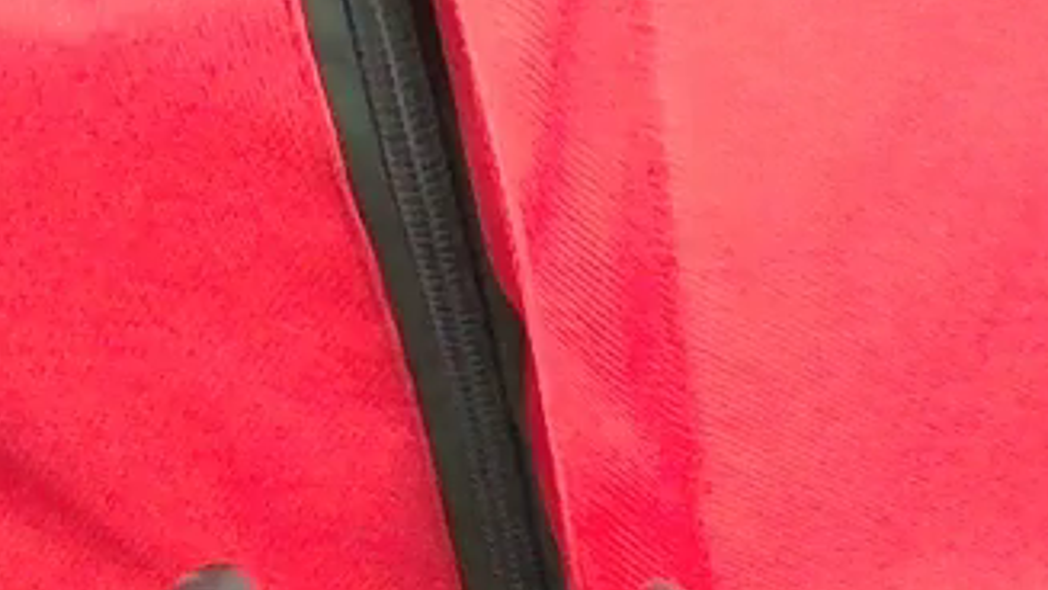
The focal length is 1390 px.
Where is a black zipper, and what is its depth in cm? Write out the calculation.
Pixel: (421, 296)
Endpoints: (393, 318), (505, 291)
Size in pixels = √((505 − 393)² + (318 − 291)²) = 115 px
Real size ≈ 1.6 cm
Depth = focal length × real size / size in pixels = 1390 × 1.6 / 115 = 19.3 cm
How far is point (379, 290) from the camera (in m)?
0.200
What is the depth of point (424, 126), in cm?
19.3
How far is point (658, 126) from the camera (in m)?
0.208
